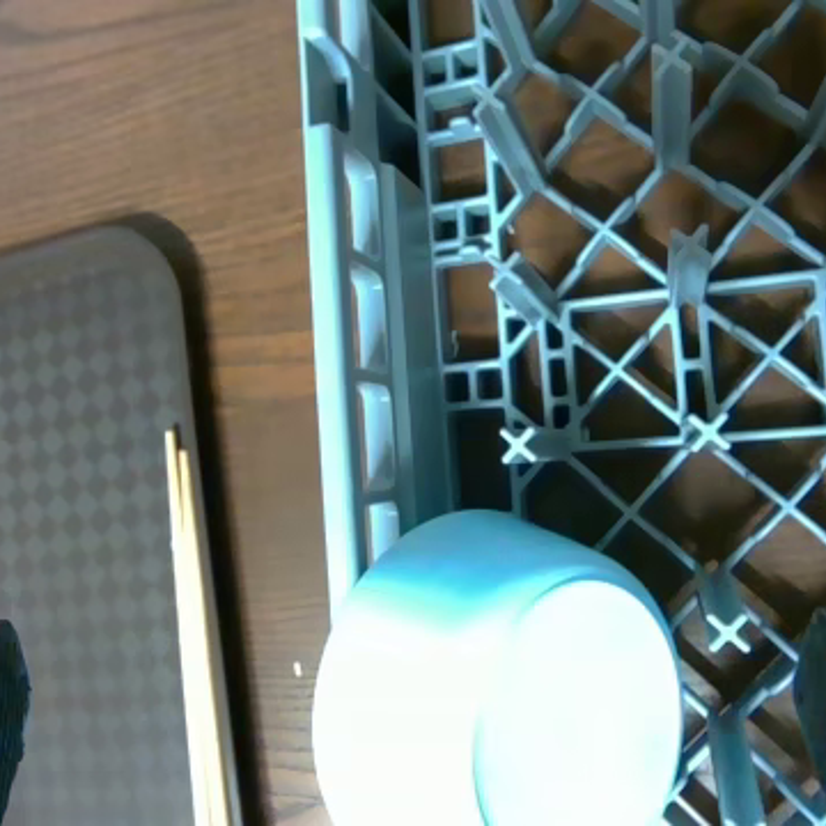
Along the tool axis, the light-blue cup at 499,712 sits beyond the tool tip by 6.8 cm.
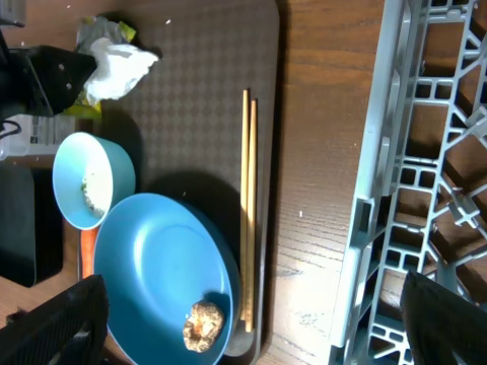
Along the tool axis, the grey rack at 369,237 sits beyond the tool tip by 10.7 cm.
